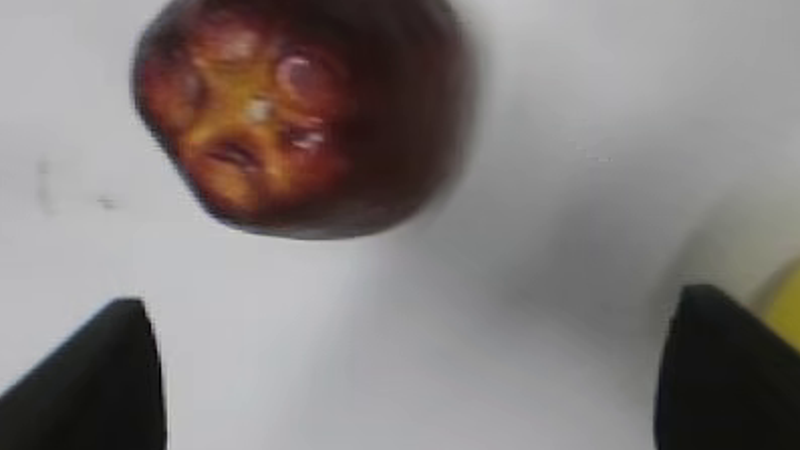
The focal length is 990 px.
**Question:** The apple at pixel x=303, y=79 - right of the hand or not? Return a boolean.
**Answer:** false

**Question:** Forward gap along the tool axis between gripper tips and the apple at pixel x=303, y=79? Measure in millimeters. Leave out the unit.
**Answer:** 78

